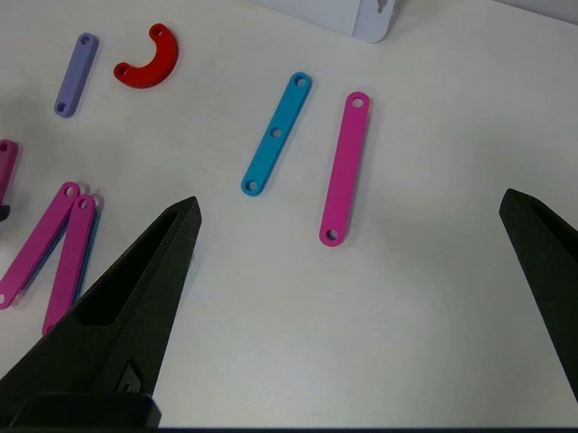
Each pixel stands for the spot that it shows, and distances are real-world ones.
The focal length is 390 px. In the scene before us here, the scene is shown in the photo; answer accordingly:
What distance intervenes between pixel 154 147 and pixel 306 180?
148mm

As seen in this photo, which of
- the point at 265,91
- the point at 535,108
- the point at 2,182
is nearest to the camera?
the point at 535,108

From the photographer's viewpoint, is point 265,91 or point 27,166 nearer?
point 265,91

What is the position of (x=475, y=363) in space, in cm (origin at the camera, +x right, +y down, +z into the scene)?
(14.0, 11.1, 28.1)

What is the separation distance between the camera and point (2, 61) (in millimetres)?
434

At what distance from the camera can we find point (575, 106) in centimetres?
30.0

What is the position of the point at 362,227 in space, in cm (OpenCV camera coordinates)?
(6.1, 0.9, 31.9)

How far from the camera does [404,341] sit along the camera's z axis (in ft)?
0.970

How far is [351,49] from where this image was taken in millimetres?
351

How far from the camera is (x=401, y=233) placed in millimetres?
312

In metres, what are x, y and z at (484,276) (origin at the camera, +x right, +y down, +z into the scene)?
(0.152, 0.047, 0.292)

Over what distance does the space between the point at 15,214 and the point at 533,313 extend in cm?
46.6

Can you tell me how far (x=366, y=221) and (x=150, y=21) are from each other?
11.59 inches

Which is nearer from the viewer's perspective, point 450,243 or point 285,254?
point 450,243

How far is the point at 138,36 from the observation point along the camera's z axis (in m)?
0.403

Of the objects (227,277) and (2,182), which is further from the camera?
(2,182)

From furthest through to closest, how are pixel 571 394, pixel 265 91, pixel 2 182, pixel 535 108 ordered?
pixel 2 182 → pixel 265 91 → pixel 535 108 → pixel 571 394

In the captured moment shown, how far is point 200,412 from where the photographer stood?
319 millimetres

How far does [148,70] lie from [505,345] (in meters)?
0.392

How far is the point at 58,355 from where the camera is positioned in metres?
0.078

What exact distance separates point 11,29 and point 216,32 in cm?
23.0

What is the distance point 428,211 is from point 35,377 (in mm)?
287

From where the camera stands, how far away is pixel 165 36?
1.266ft
